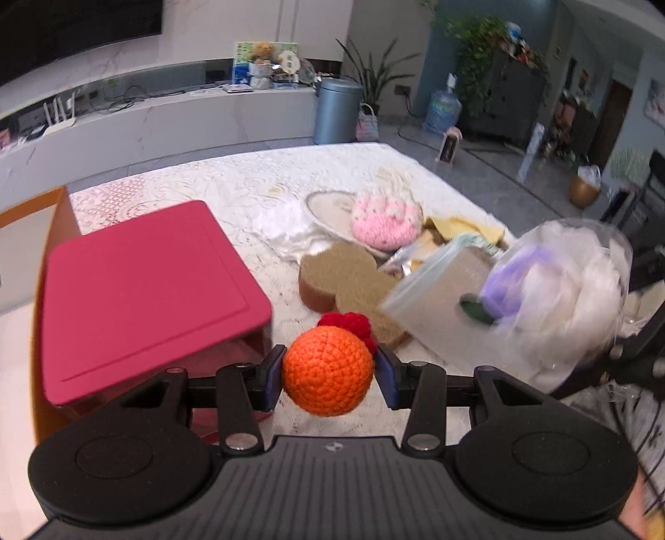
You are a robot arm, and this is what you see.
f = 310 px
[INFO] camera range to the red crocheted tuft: 14.7 cm
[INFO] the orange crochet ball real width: 3.8 cm
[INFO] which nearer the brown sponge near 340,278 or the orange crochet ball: the orange crochet ball
